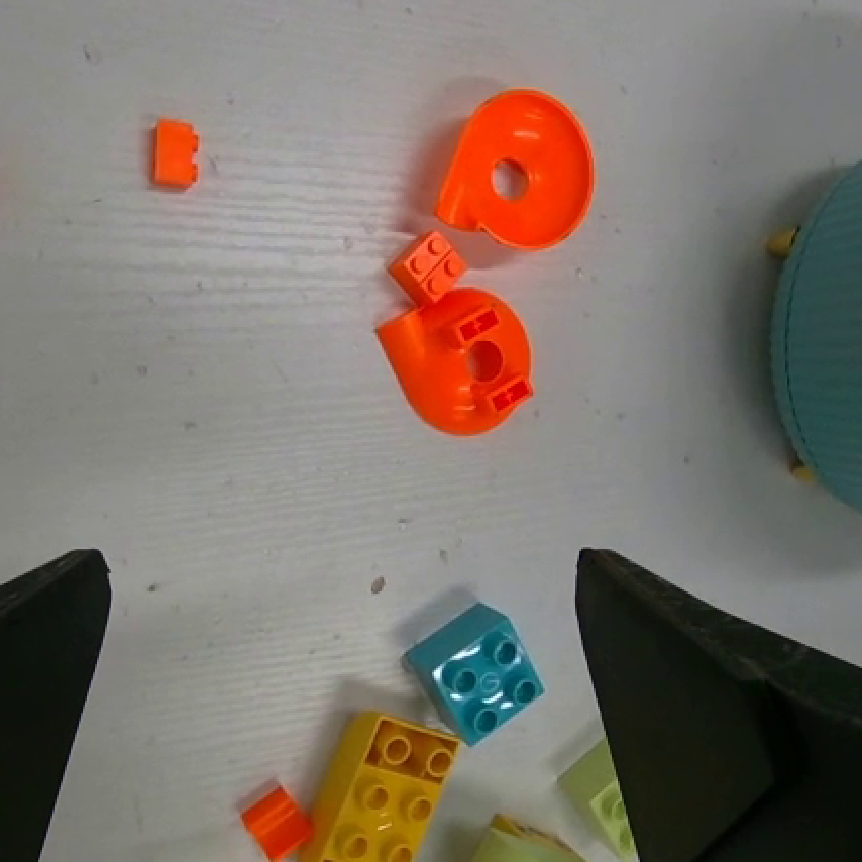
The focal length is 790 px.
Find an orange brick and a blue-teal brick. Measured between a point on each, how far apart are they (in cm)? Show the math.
Orange brick: at (372, 812), depth ≈ 23.8 cm
Blue-teal brick: at (473, 673), depth ≈ 24.6 cm
Offset across the image ≈ 5.1 cm
Depth offset = 24.6 − 23.8 = 0.8 cm
Total distance = √(offset across the image² + depth offset²) = √(5.1² + 0.8²) = 5.2 cm
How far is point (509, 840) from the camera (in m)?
0.256
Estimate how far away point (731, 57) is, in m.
0.282
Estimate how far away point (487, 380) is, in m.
0.248
